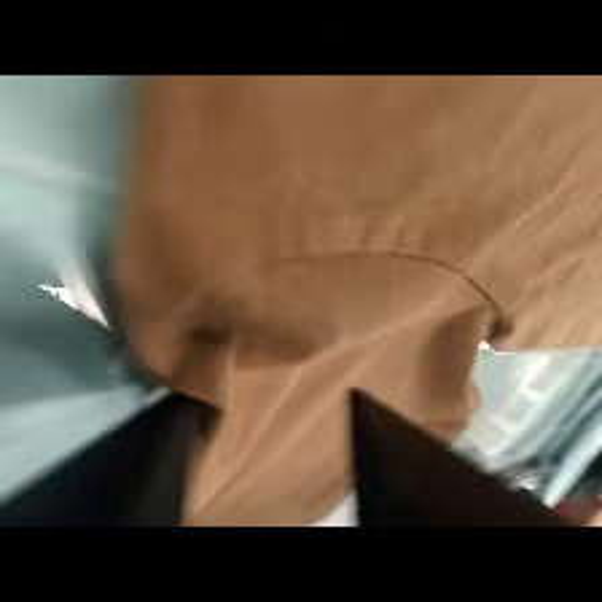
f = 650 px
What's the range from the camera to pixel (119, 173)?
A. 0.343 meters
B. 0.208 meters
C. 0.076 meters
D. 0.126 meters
D
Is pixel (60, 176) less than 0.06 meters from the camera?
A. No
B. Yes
A
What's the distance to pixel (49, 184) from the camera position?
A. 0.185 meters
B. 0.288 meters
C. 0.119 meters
C
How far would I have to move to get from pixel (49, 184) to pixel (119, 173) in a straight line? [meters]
0.014 meters
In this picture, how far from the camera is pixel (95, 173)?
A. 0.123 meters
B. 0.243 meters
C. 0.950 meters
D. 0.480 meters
A
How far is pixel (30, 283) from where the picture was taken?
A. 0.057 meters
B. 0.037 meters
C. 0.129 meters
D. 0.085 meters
C
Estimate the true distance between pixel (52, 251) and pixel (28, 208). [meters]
0.011 meters
